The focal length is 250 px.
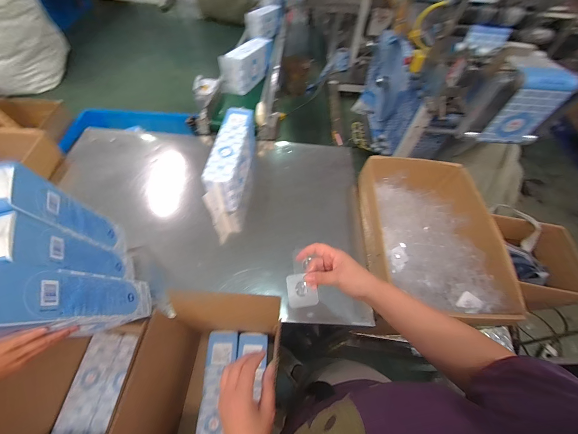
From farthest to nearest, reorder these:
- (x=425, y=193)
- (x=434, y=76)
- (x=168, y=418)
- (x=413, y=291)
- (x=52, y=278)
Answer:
(x=434, y=76), (x=425, y=193), (x=413, y=291), (x=168, y=418), (x=52, y=278)

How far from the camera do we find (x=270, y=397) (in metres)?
0.37

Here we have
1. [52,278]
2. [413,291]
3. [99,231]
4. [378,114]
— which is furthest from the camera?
[378,114]

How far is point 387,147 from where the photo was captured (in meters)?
1.75

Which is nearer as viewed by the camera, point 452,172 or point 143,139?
point 452,172

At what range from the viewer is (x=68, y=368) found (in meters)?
0.69

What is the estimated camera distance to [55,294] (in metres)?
0.41

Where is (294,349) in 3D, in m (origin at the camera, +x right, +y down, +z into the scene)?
(0.028, 0.729, 1.370)

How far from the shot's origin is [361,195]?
93.1 cm

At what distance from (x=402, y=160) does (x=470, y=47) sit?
1.530 feet

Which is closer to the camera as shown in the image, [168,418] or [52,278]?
[52,278]

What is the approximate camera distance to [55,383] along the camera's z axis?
64.5 cm

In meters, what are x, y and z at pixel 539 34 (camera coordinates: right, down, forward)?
(1.021, -0.744, 1.018)

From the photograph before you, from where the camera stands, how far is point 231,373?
1.260 ft

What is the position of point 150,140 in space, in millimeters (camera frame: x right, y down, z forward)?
(-576, -317, 1036)

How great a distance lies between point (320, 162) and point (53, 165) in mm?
974

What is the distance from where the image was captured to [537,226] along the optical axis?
2.993 feet

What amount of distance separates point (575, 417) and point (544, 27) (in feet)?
4.79

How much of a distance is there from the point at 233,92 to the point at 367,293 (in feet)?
3.78

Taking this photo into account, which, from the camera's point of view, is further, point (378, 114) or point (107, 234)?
point (378, 114)

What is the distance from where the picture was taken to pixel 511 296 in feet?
2.36

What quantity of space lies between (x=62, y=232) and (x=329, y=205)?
754mm

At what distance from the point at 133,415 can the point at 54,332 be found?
0.751 feet
